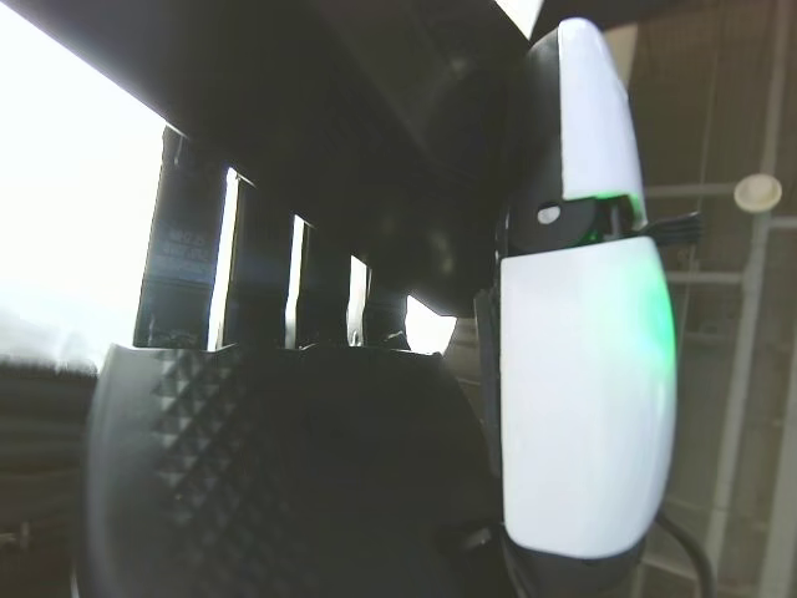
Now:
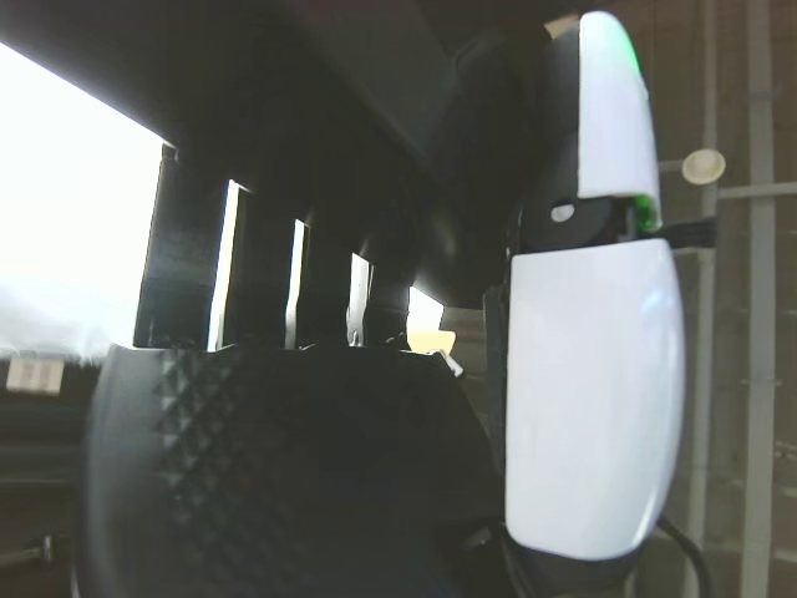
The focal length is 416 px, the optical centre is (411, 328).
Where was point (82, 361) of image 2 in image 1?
[60, 366]
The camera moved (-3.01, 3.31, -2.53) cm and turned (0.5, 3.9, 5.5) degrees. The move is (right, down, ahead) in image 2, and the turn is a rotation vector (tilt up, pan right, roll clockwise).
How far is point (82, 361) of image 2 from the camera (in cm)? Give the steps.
In image 1: (60, 366)
Lens distortion: too large to triangulate
Depth by eye ≈ 32.2 cm
